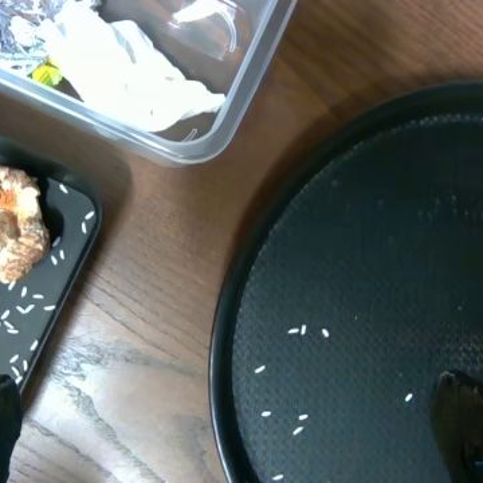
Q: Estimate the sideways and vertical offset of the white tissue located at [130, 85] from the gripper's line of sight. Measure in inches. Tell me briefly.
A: I'd say 2.1 inches left and 1.7 inches up.
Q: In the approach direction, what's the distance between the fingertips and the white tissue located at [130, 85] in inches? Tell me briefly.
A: The white tissue located at [130, 85] is 7.4 inches ahead.
